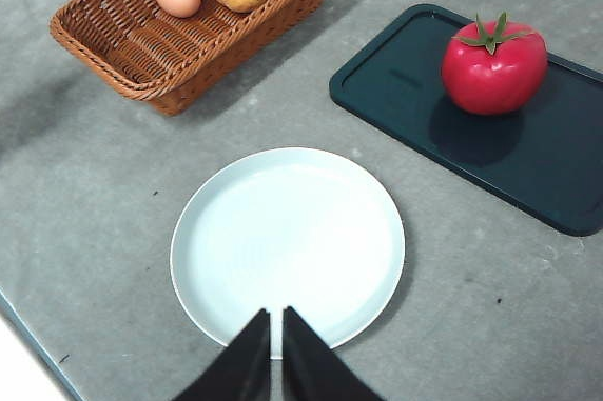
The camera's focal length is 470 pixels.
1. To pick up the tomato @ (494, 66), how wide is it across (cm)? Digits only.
8.0
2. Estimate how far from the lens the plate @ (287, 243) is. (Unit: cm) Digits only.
39.0
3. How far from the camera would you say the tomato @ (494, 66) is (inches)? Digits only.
14.8
